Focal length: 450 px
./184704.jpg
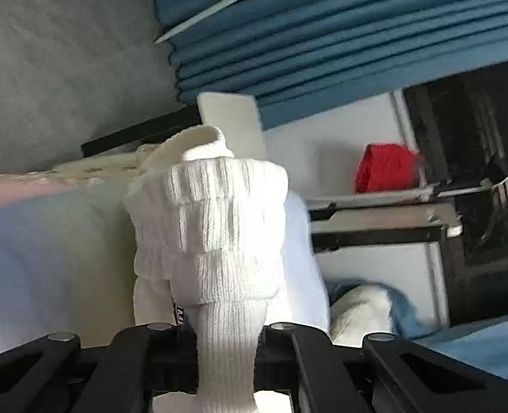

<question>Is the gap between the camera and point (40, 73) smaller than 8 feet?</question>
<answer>Yes</answer>
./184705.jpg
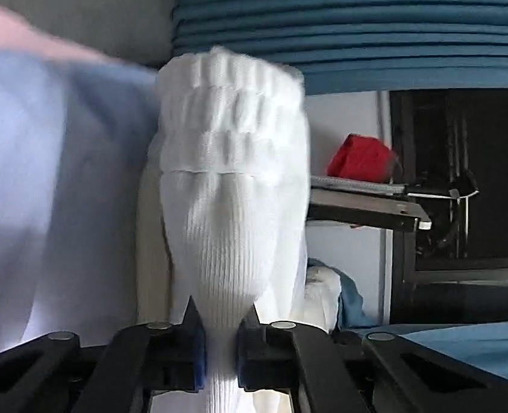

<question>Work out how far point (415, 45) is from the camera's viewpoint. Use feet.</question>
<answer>5.7 feet</answer>
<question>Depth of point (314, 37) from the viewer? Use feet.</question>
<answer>5.9 feet</answer>
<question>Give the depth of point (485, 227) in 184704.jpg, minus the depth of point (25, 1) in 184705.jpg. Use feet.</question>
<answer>2.6 feet</answer>
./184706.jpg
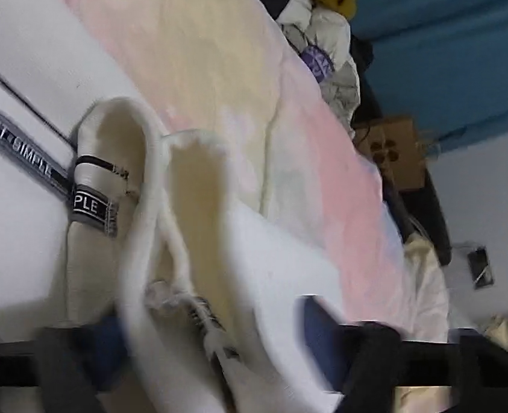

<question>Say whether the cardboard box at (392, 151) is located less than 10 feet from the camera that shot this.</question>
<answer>Yes</answer>
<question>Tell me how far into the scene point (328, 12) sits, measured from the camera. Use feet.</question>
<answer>3.8 feet</answer>
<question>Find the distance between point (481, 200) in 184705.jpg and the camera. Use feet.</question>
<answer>6.3 feet</answer>
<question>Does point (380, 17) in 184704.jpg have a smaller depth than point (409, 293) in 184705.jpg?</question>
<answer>Yes</answer>
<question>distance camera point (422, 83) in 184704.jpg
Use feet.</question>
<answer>5.9 feet</answer>
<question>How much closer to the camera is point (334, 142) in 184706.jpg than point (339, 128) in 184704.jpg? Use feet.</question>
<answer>4.0 feet</answer>
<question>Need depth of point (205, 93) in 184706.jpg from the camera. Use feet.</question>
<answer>1.3 feet</answer>
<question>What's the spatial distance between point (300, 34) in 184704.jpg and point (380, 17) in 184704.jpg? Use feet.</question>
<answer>1.1 feet</answer>
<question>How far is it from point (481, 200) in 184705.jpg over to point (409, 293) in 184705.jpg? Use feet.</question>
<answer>1.8 feet</answer>
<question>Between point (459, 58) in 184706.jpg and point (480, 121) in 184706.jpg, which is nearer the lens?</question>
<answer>Point (459, 58) in 184706.jpg</answer>
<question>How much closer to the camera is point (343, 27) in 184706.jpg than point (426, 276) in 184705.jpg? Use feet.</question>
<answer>2.7 feet</answer>
